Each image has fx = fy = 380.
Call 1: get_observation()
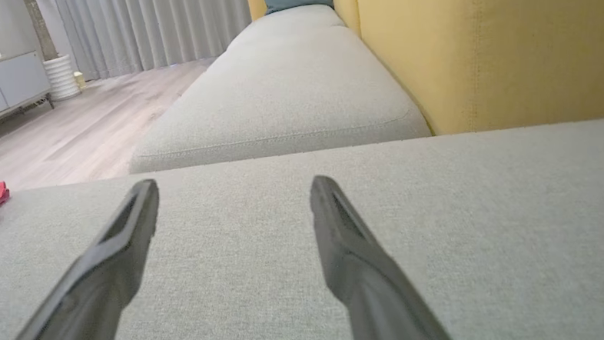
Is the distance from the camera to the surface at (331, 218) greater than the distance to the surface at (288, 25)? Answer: No
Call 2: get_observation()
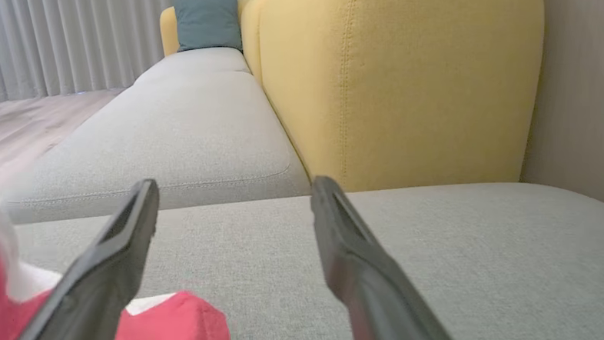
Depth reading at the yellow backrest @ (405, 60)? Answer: Roughly 535 mm
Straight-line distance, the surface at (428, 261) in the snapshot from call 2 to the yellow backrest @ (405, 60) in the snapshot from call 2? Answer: Roughly 296 mm
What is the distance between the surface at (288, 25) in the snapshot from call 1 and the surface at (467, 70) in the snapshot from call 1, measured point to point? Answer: Roughly 1364 mm
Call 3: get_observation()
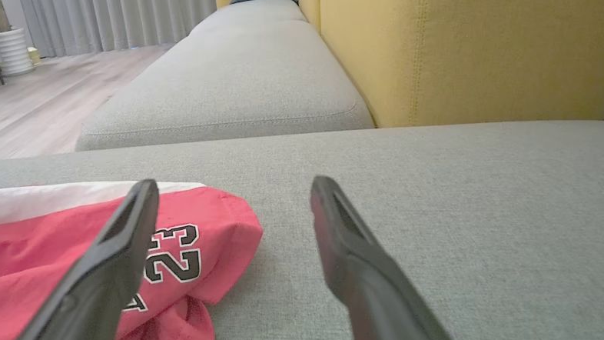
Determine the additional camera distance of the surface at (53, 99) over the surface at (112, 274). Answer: Roughly 2010 mm
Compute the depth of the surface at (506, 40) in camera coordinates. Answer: Roughly 549 mm
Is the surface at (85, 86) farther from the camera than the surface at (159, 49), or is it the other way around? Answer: The surface at (159, 49)
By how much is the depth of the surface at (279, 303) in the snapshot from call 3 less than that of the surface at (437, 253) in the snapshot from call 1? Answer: 50 mm
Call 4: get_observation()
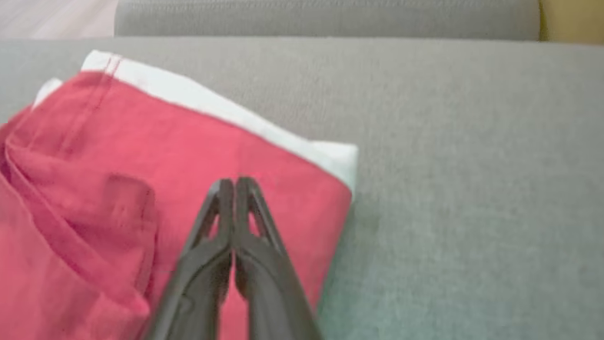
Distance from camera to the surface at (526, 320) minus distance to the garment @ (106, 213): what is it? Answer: Roughly 31 mm
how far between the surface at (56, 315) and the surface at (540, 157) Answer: Roughly 229 mm
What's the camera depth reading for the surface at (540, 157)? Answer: Roughly 215 mm
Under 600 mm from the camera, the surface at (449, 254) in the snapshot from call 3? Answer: Yes
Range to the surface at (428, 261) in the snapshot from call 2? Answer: Roughly 342 mm
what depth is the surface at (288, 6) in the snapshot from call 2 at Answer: Roughly 872 mm
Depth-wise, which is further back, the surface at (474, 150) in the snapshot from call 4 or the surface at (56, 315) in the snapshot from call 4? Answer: The surface at (474, 150) in the snapshot from call 4
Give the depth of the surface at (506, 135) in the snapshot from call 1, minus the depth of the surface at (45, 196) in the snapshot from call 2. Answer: -114 mm
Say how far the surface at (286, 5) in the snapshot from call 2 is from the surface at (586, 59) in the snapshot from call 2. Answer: Roughly 586 mm
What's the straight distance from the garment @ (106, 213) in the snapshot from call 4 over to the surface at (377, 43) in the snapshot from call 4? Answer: Roughly 253 mm
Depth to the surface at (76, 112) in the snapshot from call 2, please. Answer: Roughly 2624 mm
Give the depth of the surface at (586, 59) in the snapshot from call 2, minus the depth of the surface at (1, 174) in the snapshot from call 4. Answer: 408 mm
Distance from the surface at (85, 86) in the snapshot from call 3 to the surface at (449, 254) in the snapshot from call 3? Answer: Roughly 2632 mm
